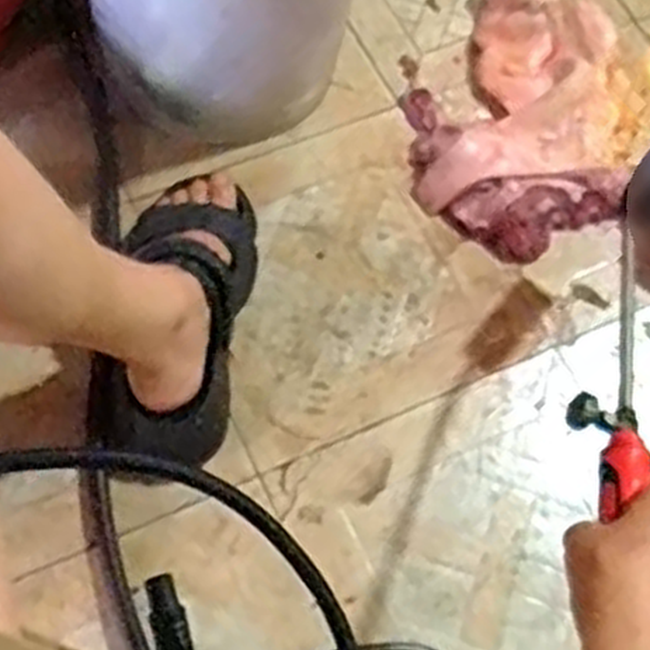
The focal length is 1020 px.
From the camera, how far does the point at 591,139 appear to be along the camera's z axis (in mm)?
1052

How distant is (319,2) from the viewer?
2.854 feet

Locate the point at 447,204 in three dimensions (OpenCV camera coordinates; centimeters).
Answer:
(12.2, -12.1, 102.3)

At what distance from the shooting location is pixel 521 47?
3.645ft

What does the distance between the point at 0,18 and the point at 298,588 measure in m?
0.60

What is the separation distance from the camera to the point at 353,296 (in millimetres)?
978

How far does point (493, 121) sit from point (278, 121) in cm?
22.8

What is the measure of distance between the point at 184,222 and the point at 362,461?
26.4cm

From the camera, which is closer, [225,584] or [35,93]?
[225,584]

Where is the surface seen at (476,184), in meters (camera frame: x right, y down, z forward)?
(0.150, -0.139, 1.014)

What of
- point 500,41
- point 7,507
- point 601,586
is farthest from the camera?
point 500,41

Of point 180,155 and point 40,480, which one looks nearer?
point 40,480

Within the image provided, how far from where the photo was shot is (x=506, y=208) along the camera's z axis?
101.0 cm

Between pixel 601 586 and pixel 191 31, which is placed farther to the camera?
pixel 191 31

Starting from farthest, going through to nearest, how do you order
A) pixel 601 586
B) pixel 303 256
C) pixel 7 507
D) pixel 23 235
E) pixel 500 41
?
pixel 500 41
pixel 303 256
pixel 7 507
pixel 23 235
pixel 601 586

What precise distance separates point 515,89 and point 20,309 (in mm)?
670

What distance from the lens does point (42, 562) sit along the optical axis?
835 millimetres

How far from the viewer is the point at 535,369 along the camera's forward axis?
96.6 centimetres

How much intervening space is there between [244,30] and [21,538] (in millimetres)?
471

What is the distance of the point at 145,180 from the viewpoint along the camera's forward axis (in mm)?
1015

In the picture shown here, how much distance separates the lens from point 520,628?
85.5cm

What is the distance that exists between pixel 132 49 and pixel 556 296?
468 millimetres

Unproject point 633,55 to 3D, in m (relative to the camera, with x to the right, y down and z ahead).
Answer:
(0.348, -0.304, 1.157)
